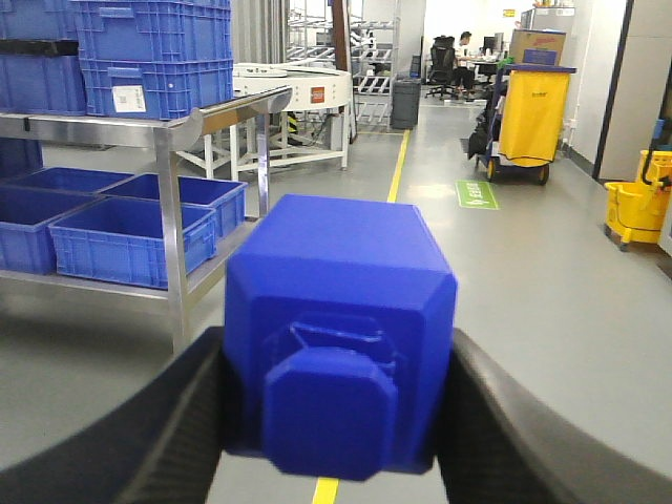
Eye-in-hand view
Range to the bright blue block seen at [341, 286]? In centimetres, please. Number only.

10.3

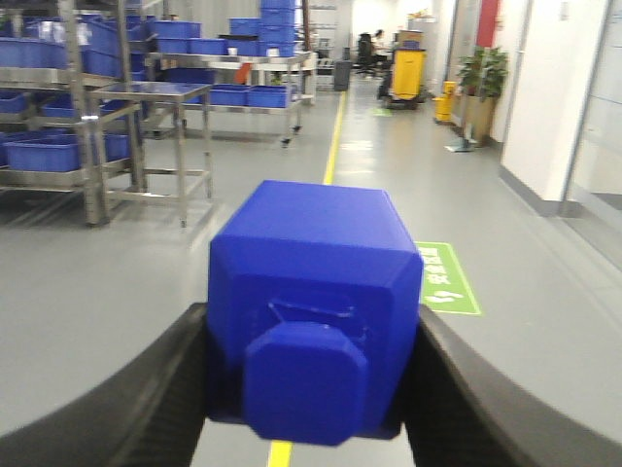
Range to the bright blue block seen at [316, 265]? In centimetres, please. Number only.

10.8

